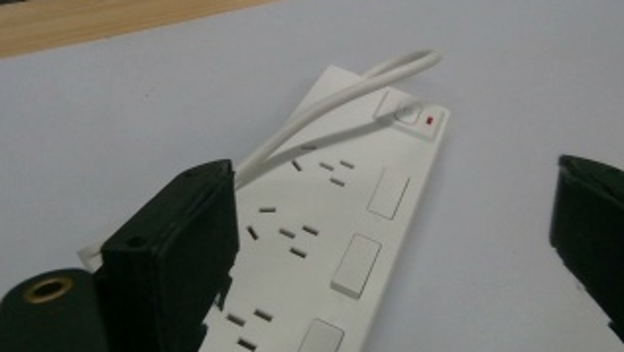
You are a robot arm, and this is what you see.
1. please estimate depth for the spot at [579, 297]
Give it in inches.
Maybe 8.5 in.
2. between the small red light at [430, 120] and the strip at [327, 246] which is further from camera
The farther one is the small red light.
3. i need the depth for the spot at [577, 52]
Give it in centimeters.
It's roughly 34.2 cm from the lens.
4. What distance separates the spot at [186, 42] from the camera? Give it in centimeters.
Around 31.6 cm.
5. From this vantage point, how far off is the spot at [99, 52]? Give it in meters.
Close to 0.304 m.
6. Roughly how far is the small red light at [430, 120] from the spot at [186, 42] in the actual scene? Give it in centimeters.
Somewhere around 18.7 cm.
